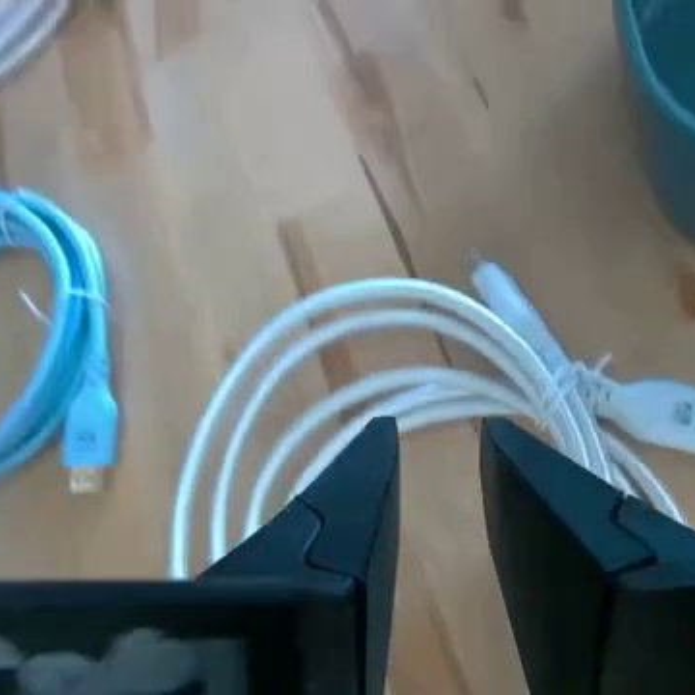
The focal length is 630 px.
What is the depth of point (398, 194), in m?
0.252
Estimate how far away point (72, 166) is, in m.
0.316
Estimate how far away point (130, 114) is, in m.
0.315
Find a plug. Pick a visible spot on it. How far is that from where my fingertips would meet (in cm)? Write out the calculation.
Where the fingertips would meet: pixel (454, 453), depth ≈ 10.9 cm
Plug: pixel (93, 417), depth ≈ 25.1 cm
Forward = object depth - fingertip depth = 25.1 - 10.9 = 14.2 cm
Right of the fingertips ≈ -13.1 cm
Down from the fingertips ≈ 1.0 cm
Total distance = √(forward² + right² + down²) = √(14.2² + (-13.1)² + 1.0²) = 19.3 cm
